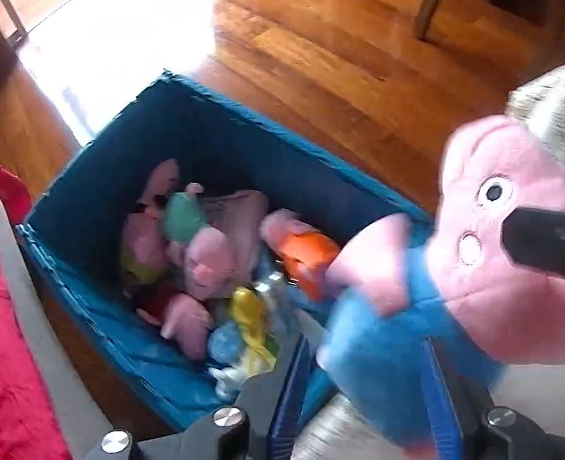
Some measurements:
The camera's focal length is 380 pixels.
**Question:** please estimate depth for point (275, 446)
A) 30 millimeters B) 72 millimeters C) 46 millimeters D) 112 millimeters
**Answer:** B)

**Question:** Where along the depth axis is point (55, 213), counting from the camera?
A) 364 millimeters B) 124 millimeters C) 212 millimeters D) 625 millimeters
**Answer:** D)

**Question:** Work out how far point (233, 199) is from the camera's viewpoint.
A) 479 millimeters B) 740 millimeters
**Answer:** B)

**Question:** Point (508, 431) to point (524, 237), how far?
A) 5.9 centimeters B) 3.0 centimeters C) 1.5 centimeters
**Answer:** A)

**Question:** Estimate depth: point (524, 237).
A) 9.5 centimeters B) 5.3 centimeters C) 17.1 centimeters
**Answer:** A)

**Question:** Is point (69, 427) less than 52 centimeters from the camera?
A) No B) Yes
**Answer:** B)

